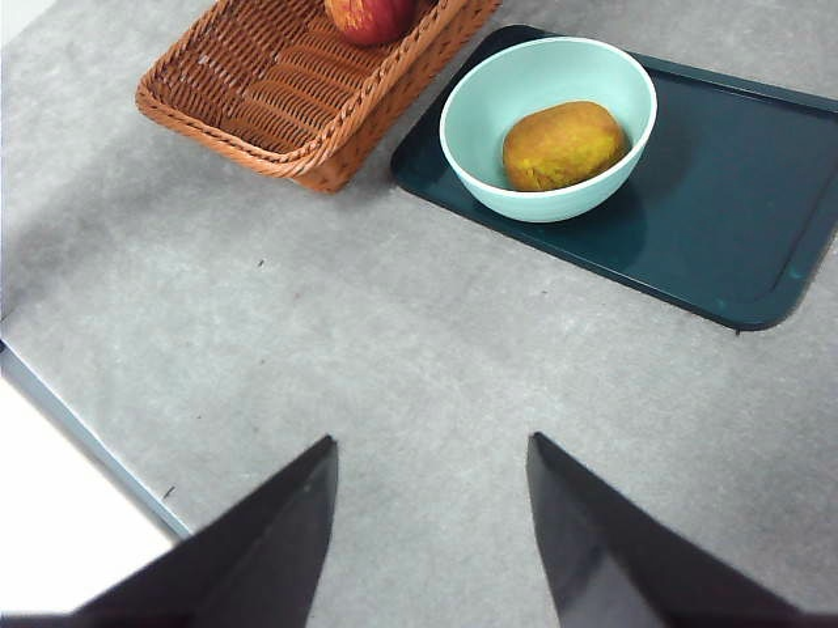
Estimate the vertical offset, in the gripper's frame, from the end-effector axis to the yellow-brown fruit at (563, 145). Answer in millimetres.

Up: 39 millimetres.

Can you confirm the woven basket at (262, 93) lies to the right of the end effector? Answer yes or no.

No.

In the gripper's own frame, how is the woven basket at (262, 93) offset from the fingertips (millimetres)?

Left: 137 millimetres, up: 64 millimetres, forward: 416 millimetres.

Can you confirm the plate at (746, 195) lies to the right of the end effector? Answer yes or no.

Yes.

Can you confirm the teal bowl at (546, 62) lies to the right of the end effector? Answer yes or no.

Yes.

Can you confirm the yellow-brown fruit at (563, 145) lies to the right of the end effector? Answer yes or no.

Yes.

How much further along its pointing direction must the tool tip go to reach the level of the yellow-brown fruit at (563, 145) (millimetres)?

~243 millimetres.

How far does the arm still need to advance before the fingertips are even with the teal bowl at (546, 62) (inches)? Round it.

~12 inches.

